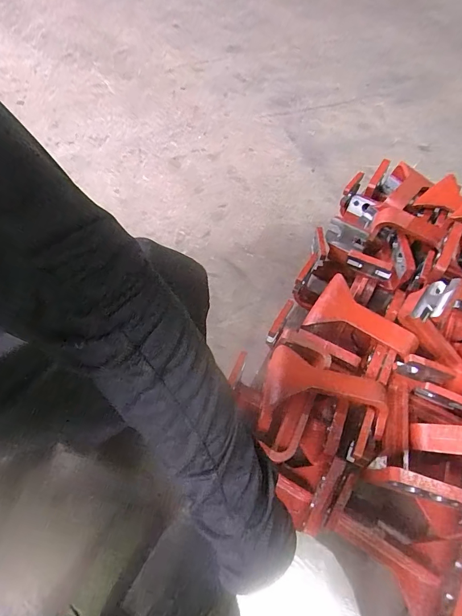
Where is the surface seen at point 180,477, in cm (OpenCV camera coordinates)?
(-3.4, 11.4, 26.0)

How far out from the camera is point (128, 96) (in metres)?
1.29

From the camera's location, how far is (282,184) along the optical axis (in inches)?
40.82

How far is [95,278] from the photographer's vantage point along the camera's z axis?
8.26 inches

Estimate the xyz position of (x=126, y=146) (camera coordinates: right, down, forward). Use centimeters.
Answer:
(-31.1, -48.0, 113.9)

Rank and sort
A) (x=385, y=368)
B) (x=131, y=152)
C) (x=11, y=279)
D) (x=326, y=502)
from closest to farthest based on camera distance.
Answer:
1. (x=11, y=279)
2. (x=326, y=502)
3. (x=385, y=368)
4. (x=131, y=152)

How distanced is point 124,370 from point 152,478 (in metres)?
0.47

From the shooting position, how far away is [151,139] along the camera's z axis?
1.14 m

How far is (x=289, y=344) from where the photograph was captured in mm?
549

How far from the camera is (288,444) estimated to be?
517 mm

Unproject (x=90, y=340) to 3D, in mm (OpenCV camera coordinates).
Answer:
(-80, 18, 219)

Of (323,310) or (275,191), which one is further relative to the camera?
(275,191)

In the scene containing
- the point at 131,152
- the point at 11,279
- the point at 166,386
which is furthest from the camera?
the point at 131,152

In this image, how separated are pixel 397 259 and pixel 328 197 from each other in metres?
0.40

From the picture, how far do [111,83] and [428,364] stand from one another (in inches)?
50.89

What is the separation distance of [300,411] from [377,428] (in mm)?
102

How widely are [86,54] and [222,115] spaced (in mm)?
587

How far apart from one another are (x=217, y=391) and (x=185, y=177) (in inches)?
34.45

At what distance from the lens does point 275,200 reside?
100.7 cm

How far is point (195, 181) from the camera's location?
102.2 centimetres

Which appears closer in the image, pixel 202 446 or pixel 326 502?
pixel 202 446

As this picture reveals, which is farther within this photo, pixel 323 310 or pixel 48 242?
pixel 323 310

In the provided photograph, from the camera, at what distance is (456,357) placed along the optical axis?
57.9 cm
